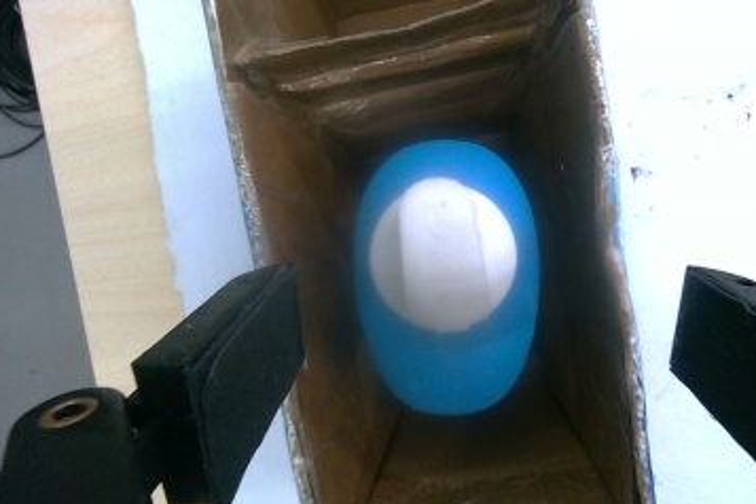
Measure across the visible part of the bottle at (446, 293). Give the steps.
Physical span ≈ 8.0 cm
Opposite edges: (446, 140), (446, 414)
Span in the image = 414 - 140 = 274 px
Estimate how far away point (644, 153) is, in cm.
28.9
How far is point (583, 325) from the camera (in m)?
0.158
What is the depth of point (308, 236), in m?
0.164
